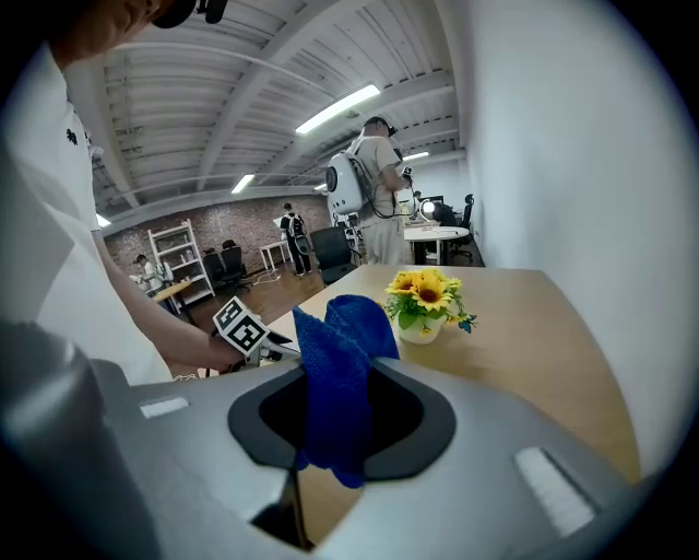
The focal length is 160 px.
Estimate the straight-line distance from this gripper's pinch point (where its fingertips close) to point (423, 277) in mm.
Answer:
284

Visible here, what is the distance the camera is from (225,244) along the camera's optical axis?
10.005 ft

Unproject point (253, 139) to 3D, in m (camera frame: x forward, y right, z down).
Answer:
(2.116, -1.650, -2.352)

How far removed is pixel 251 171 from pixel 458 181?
535.6cm

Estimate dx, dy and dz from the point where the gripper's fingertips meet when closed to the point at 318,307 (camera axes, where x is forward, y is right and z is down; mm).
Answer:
(521, -114, 72)

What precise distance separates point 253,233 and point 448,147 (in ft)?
19.482

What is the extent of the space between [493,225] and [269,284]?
387.7 cm

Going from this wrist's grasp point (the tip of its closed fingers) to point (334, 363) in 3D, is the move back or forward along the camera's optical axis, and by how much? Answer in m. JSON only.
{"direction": "back", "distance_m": 0.026}

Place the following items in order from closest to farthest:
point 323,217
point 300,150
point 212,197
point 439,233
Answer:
point 439,233 → point 300,150 → point 212,197 → point 323,217

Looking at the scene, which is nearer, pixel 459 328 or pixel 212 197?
pixel 459 328

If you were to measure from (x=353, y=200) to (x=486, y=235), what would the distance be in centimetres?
212.7

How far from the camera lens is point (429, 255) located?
9.468 ft

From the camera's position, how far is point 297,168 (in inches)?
155.61

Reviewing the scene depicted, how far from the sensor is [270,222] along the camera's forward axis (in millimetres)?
4729

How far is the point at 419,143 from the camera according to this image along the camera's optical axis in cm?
345.7

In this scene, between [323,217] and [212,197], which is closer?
[212,197]

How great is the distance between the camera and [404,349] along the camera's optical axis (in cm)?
34.8

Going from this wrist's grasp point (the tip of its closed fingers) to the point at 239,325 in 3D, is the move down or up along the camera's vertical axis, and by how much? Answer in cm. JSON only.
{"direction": "down", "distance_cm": 3.3}

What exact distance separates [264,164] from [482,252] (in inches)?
192.90

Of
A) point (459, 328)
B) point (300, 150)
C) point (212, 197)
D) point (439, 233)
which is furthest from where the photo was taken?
point (212, 197)

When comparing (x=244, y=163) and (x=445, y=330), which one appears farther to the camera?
(x=244, y=163)

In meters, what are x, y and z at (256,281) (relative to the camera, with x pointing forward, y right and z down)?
(3.683, -2.268, 0.145)

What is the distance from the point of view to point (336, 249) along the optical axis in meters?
2.039

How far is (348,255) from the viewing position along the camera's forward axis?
2093 millimetres

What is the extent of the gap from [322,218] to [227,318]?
6623 mm

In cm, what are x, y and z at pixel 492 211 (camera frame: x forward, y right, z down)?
(149.9, 166.8, -75.0)

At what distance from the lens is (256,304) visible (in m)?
2.464
